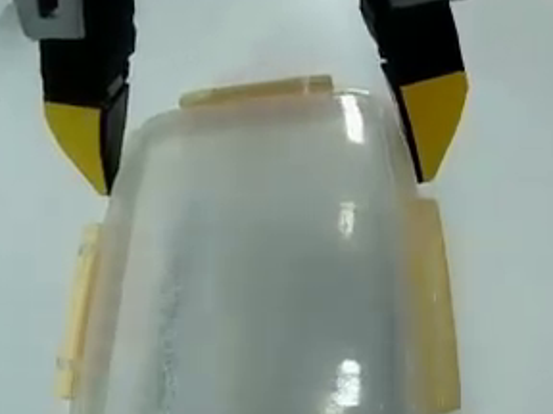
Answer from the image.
- Could you check which is nearer to the camera, point 37,64 or point 20,131?
- point 20,131
- How far is point 0,37 from me, looking through this camera? In cm, please.
- 49 cm
- Between point 490,167 and point 20,238, which is at greater depth?
- point 20,238
- In the actual world, point 150,50 is how far from point 20,238? In cm, please.
- 19 cm
- I'd like the distance from the camera to point 8,96. In cm, please.
- 36 cm
